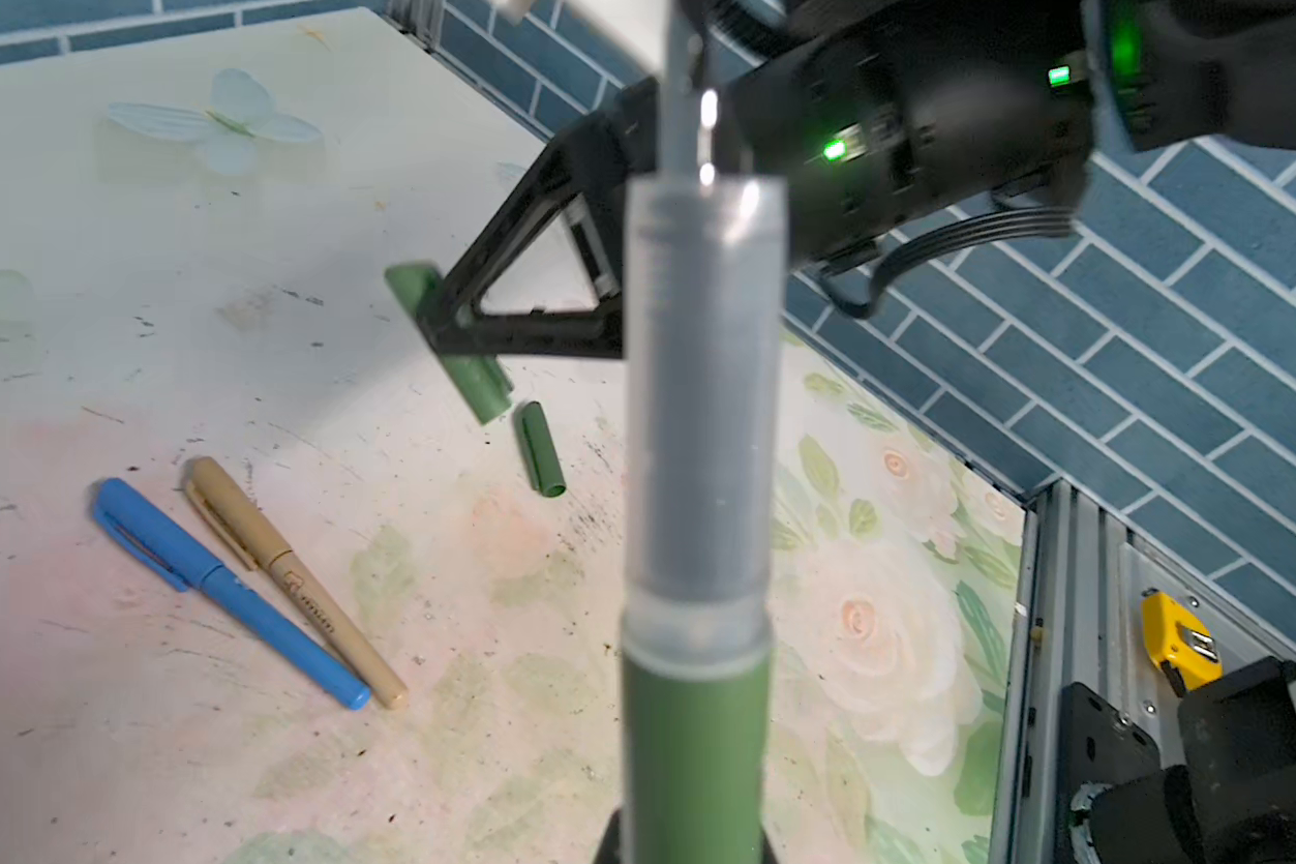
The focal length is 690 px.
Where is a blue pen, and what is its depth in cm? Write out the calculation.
Position in the image: (136, 523)
Opposite edges: (96, 491), (360, 707)
Span in pixels = sqrt((360 - 96)^2 + (707 - 491)^2) = 341 px
Physical span: about 13.5 cm
Distance = focal length * physical span / span in pixels = 690 * 13.5 / 341 = 27.3 cm
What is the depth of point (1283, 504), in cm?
55.1
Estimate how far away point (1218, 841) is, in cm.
31.4
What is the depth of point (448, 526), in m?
0.35
